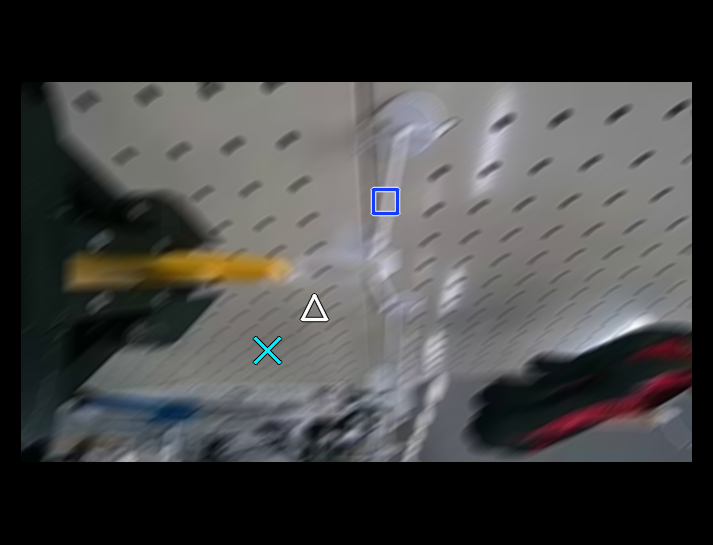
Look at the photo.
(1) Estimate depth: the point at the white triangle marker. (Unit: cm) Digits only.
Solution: 31.4
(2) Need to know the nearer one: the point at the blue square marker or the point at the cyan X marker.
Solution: point at the blue square marker
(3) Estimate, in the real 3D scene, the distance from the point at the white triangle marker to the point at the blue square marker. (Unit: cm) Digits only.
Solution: 18.8
